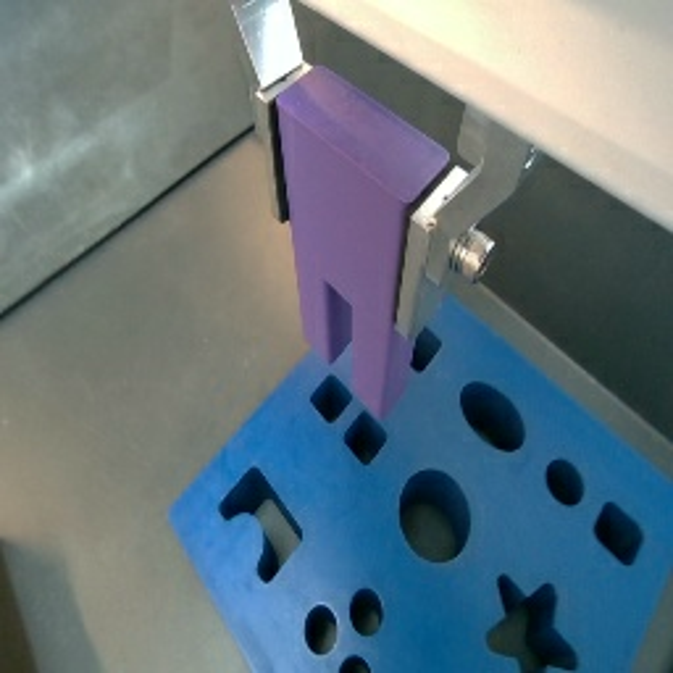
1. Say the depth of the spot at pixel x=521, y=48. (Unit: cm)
6.8cm
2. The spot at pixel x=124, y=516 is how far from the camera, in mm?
311mm
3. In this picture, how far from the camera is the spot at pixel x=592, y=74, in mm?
62mm
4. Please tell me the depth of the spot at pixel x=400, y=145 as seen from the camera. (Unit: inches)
4.7in
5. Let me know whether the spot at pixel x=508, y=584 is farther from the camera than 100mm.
yes
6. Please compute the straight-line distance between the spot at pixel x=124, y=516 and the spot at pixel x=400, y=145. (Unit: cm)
29.9cm
